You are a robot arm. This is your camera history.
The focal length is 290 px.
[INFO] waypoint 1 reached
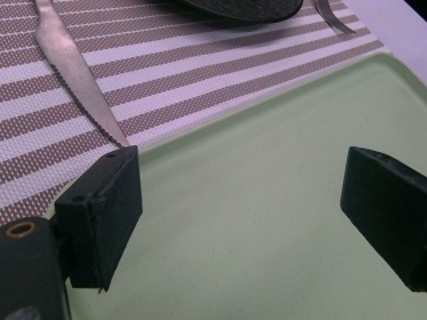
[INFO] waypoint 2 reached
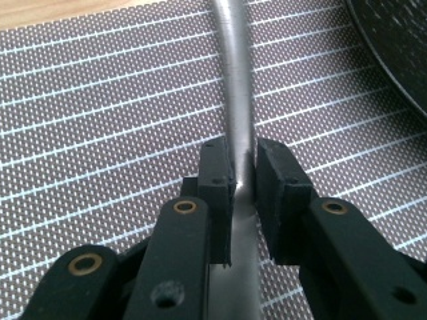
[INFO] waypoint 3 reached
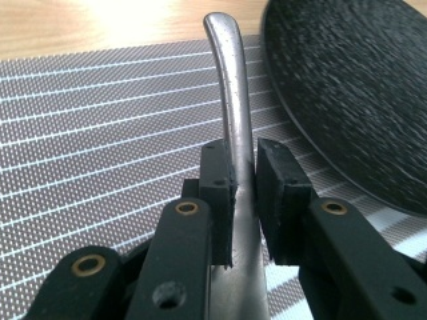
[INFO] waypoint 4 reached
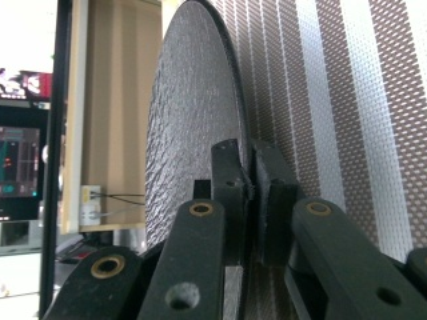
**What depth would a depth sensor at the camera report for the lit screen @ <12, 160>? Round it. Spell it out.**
Fifty-four inches

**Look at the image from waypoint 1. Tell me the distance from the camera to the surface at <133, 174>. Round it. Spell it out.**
Four inches

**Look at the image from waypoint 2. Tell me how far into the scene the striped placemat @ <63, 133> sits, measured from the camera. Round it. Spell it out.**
Four inches

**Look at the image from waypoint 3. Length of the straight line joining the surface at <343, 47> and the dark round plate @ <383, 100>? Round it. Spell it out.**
Two inches

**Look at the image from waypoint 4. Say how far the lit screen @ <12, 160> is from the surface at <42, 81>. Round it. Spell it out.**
Seventeen inches

